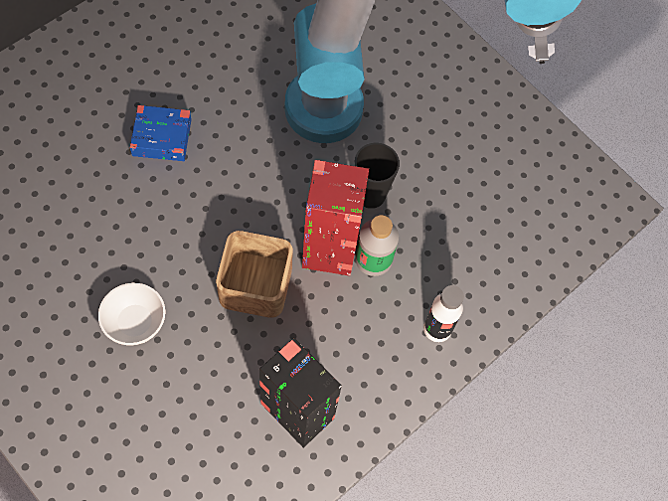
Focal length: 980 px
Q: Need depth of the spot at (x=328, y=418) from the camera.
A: 1.33 metres.
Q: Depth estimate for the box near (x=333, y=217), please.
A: 1.29 metres.
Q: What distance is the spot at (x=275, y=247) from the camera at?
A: 1.42 metres.
